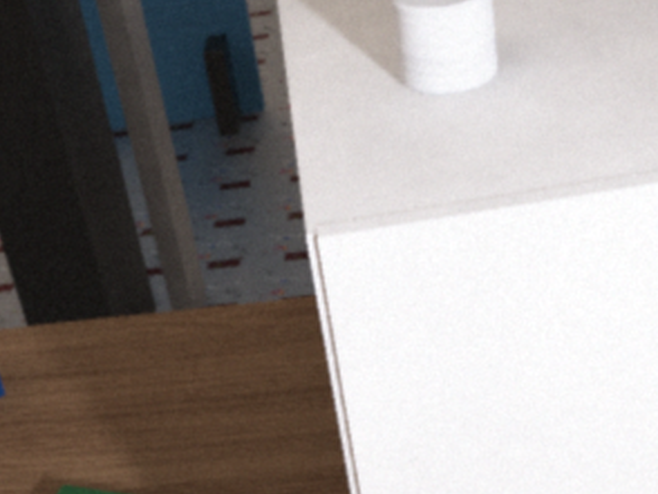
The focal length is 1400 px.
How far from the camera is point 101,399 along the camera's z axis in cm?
99.9

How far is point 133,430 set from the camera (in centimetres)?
96.3

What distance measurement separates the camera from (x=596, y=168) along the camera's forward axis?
18.88 inches

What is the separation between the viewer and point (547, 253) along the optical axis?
1.561ft

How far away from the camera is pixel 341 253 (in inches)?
18.48

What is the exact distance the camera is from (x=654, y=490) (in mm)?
536

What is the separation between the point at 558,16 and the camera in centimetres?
58.7

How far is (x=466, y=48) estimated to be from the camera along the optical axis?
20.93 inches
